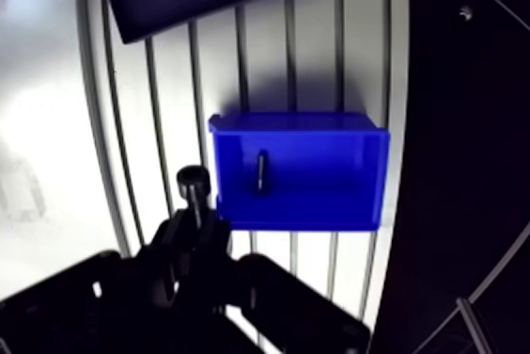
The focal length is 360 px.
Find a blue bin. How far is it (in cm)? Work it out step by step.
Pixel: (321, 150)
Endpoints: (217, 172), (385, 172)
Span in the image = 385 - 217 = 168 px
Actual span ≈ 16.8 cm
Depth = focal length · actual span / span in the image = 360 · 16.8 / 168 = 36.0 cm
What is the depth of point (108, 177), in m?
0.421
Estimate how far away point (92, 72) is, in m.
0.368
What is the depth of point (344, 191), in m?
0.398
